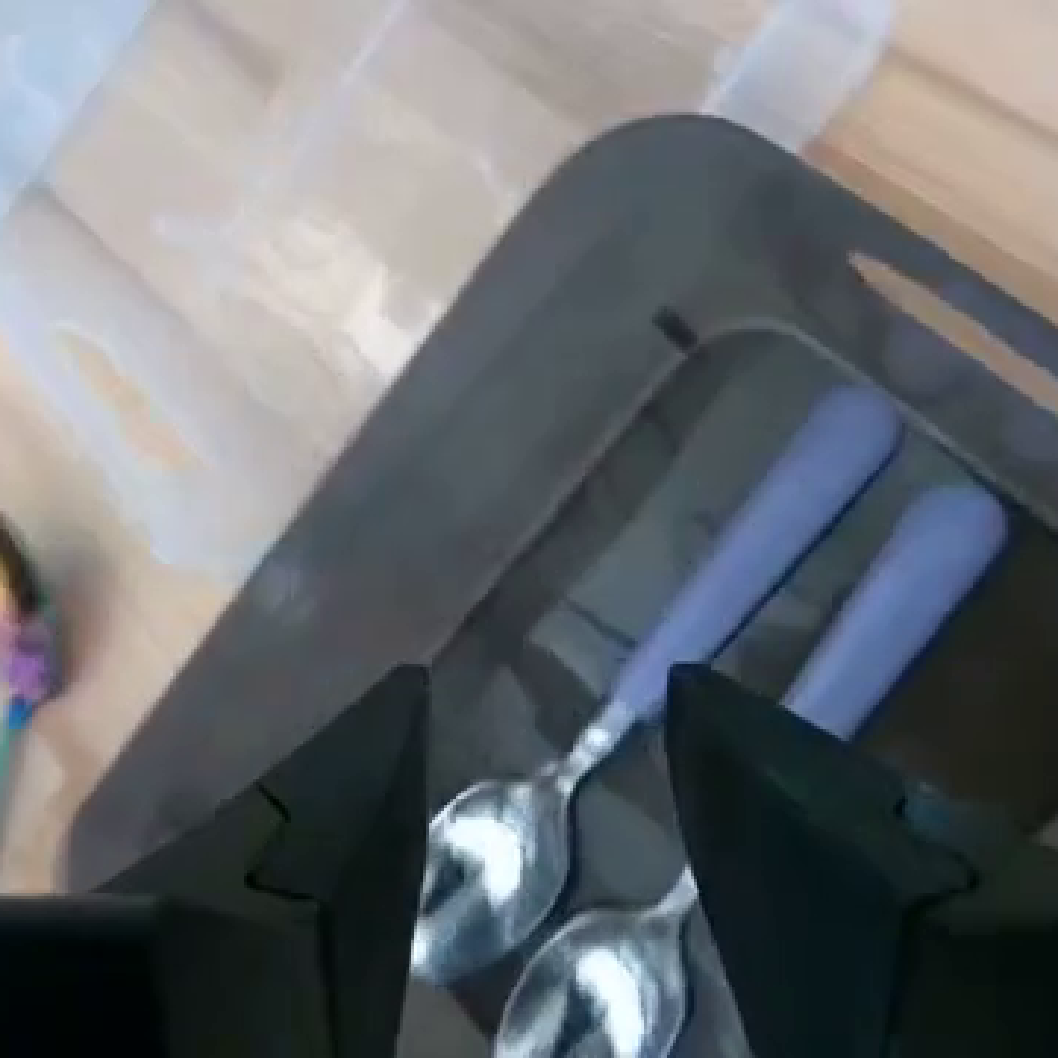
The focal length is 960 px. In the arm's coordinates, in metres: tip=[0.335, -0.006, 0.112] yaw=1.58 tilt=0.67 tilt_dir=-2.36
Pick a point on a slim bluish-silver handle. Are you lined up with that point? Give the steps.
Slim bluish-silver handle: at (944, 542)
Going straight down, the gripper lands at: (775, 664)
Offset right in the image ≈ 0.035 m
Offset up in the image ≈ 0.025 m
Image right, in the arm's axes = (cos(yaw), sin(yaw)) = (cos(1.58), sin(1.58)) = (-0.009, 1.000)
Image up, in the arm's axes = (-sin(yaw), cos(yaw)) = (-1.000, -0.009)
Move = offset right · image right + offset up · image up = 0.035 · (-0.009, 1.000) + 0.025 · (-1.000, -0.009) = (-0.025, 0.035) m
Target = tip + move = (0.335, -0.006) + (-0.025, 0.035) = (0.310, 0.029) m
Distance to move = √((-0.025)² + 0.035²) = 0.043 m
Lined up (within 0.02 m)? 0.043 ≥ 0.02, so no
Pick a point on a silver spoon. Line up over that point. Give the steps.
Silver spoon: at (501, 824)
Going straight down, the gripper lands at: (775, 664)
Offset right in the image ≈ -0.061 m
Offset up in the image ≈ -0.038 m
Image right, in the arm's axes = (cos(yaw), sin(yaw)) = (cos(1.58), sin(1.58)) = (-0.009, 1.000)
Image up, in the arm's axes = (-sin(yaw), cos(yaw)) = (-1.000, -0.009)
Move = offset right · image right + offset up · image up = -0.061 · (-0.009, 1.000) + (-0.038) · (-1.000, -0.009) = (0.039, -0.061) m
Target = tip + move = (0.335, -0.006) + (0.039, -0.061) = (0.374, -0.067) m
Distance to move = √(0.039² + (-0.061)²) = 0.072 m
Lined up before the move (within 0.02 m)? 0.072 ≥ 0.02, so no
